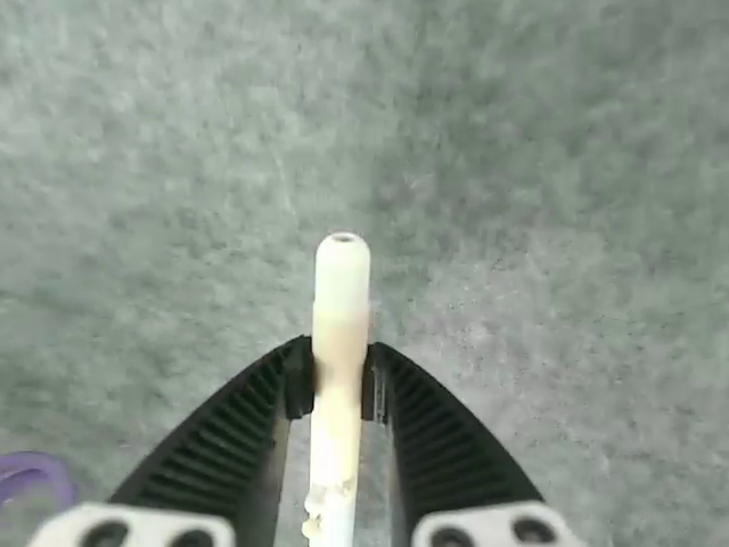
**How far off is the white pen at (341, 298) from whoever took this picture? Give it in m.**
0.121m

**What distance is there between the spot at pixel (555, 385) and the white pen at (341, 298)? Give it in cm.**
8.7cm

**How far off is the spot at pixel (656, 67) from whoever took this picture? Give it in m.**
0.132m

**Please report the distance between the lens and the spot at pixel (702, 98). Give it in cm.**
13.4cm

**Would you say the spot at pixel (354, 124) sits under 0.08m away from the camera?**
no

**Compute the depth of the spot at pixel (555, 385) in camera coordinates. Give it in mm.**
168mm

